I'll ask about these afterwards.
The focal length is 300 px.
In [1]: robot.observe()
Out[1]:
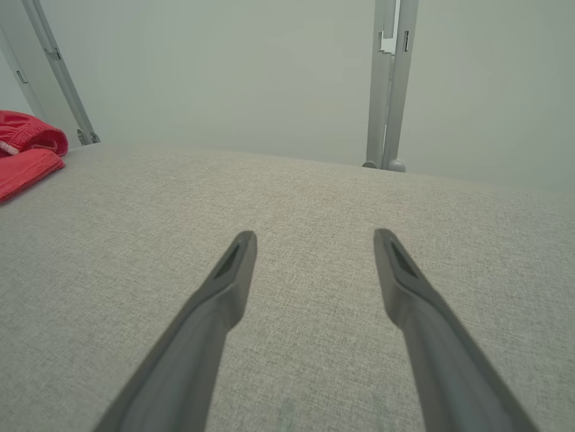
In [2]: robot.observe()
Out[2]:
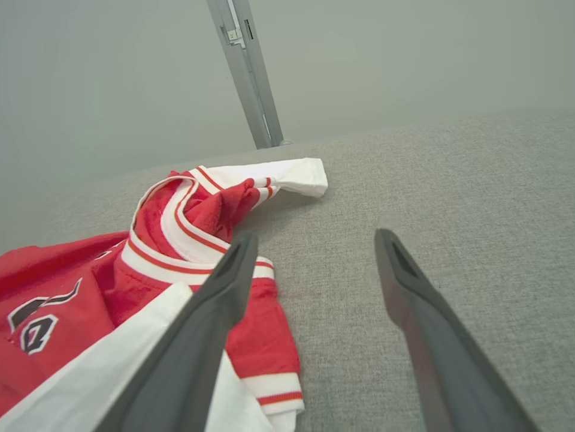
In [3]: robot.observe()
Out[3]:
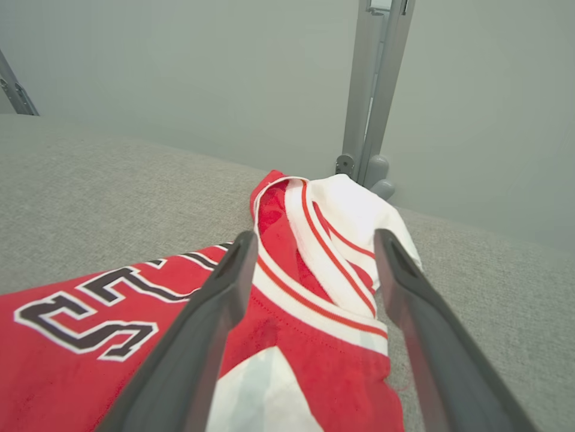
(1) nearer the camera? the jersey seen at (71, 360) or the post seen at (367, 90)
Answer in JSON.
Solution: {"estimate": "jersey"}
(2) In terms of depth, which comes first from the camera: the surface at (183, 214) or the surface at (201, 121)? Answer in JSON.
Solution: {"estimate": "surface at (183, 214)"}
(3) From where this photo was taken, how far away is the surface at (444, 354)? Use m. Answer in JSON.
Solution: {"estimate_m": 0.062}
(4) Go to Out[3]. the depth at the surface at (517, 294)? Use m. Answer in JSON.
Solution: {"estimate_m": 0.211}
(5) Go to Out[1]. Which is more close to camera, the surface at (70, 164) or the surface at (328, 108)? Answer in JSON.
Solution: {"estimate": "surface at (70, 164)"}
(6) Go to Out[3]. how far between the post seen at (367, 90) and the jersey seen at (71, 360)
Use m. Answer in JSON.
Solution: {"estimate_m": 0.493}
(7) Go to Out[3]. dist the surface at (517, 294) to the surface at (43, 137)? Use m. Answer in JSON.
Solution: {"estimate_m": 0.536}
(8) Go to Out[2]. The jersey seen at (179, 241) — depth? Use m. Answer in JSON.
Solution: {"estimate_m": 0.217}
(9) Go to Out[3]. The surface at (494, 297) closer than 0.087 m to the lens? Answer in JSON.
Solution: {"estimate": false}
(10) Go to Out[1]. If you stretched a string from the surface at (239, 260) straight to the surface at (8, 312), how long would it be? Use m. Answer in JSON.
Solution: {"estimate_m": 0.255}
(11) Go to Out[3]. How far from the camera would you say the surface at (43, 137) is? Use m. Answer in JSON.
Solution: {"estimate_m": 0.382}
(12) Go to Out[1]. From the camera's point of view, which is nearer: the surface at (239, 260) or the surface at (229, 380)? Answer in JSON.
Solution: {"estimate": "surface at (239, 260)"}
